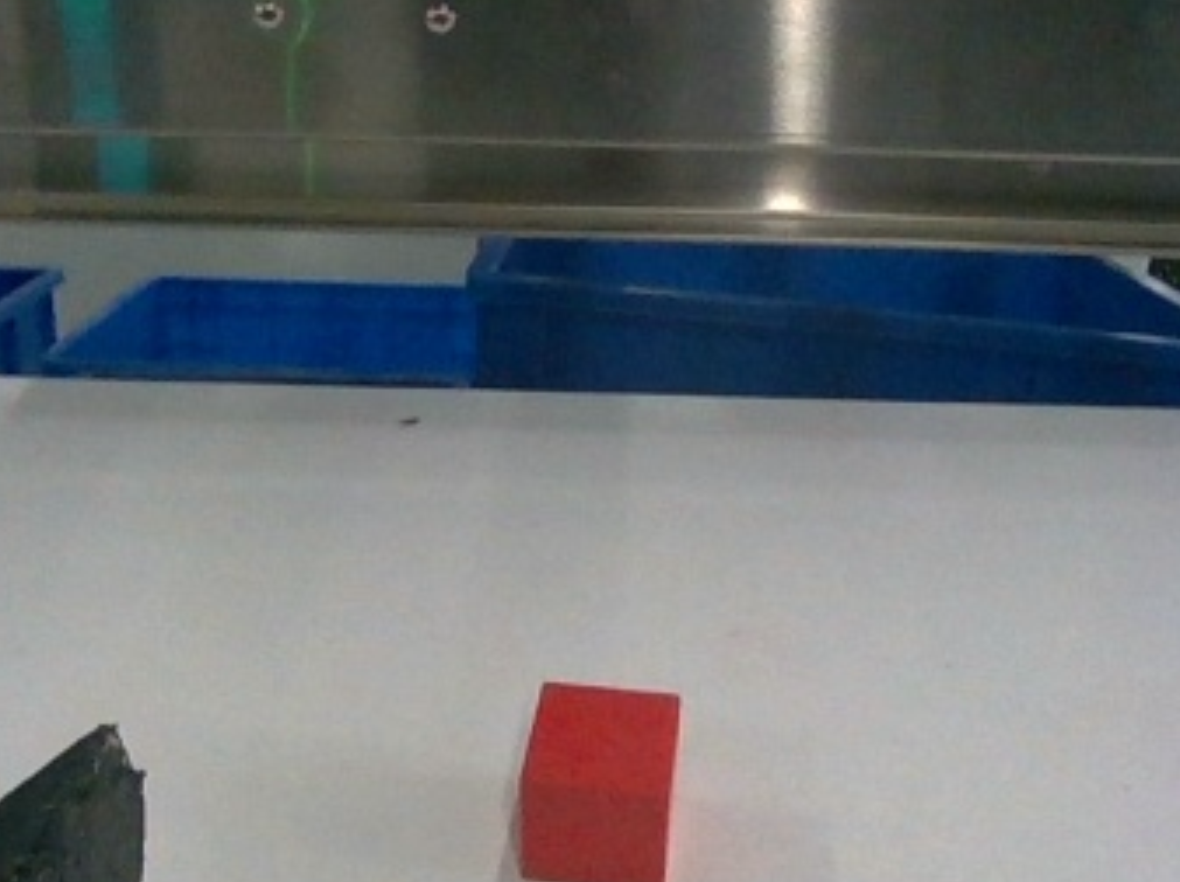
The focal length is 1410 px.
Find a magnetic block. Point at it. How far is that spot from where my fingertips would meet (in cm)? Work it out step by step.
Where the fingertips would meet: at (720, 796), depth ≈ 10.1 cm
Magnetic block: at (600, 785), depth ≈ 32.4 cm
Ahead = object depth - fingertip depth = 32.4 - 10.1 = 22.3 cm
Right of the fingertips ≈ -0.8 cm
Down from the fingertips ≈ 4.8 cm
Distance = √(ahead² + right² + down²) = √(22.3² + (-0.8)² + 4.8²) = 22.8 cm
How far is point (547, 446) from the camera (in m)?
0.523
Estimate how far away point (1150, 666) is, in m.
0.424
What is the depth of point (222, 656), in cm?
41.5
